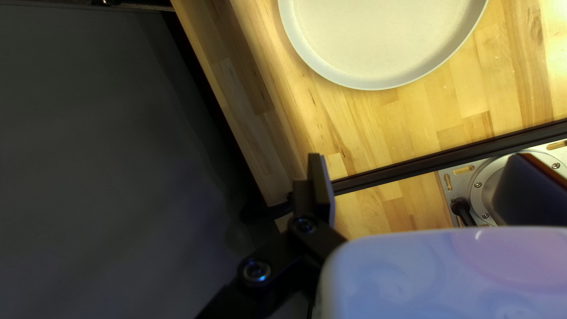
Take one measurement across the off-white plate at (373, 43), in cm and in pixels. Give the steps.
Actual size ≈ 21.4 cm
Edges: (292, 45), (461, 45)
Size in the image = 461 - 292 = 169 px
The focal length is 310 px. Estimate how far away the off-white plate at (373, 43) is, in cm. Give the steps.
Depth = focal length × actual size / size in the image = 310 × 21.4 / 169 = 39.3 cm
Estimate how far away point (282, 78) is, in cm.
46.3
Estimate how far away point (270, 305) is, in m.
0.094
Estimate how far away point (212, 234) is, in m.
0.560
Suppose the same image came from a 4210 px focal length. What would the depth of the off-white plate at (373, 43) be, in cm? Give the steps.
Depth = focal length × actual size / size in the image = 4210 × 21.4 / 169 = 533.1 cm
